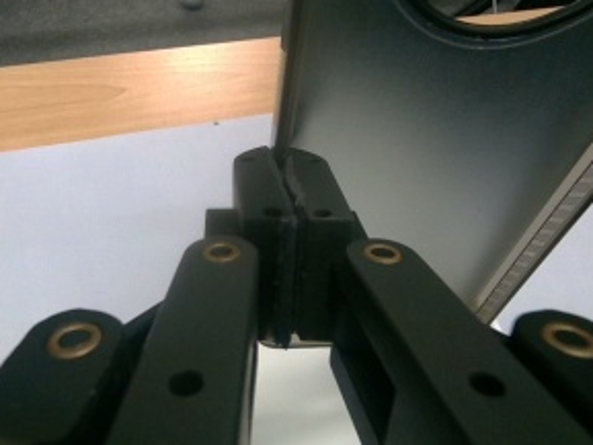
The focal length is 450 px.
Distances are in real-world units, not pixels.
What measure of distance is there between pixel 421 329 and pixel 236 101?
0.30 meters

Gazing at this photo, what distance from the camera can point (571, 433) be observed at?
5.1 centimetres

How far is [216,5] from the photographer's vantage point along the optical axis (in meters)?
1.39

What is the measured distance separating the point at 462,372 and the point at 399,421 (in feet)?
0.04

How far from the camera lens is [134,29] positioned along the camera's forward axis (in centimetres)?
125.5

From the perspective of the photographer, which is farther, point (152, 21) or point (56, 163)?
point (152, 21)

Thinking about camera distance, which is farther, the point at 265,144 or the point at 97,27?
the point at 97,27

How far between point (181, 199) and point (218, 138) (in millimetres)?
54

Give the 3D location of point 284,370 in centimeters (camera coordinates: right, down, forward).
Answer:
(-0.7, 7.5, 22.5)

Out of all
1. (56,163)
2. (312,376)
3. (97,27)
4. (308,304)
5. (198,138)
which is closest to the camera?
(308,304)

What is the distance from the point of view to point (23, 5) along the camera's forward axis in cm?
120.8

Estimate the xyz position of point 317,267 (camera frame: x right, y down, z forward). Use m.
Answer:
(0.004, 0.009, 0.088)

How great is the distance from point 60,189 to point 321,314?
0.22m

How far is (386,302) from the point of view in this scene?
68 millimetres

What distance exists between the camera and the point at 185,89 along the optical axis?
1.091 feet

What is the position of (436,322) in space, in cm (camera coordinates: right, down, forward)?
(1.9, 1.4, 6.5)

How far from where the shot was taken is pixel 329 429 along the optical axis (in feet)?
0.71

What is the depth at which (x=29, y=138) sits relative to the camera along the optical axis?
285 millimetres

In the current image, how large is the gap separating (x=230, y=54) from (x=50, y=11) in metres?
1.18

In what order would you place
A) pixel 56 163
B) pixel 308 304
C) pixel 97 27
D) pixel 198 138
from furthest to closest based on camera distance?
pixel 97 27 → pixel 198 138 → pixel 56 163 → pixel 308 304

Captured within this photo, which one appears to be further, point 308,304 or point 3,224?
point 3,224

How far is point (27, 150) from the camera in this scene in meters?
0.26

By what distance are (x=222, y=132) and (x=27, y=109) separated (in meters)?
0.14
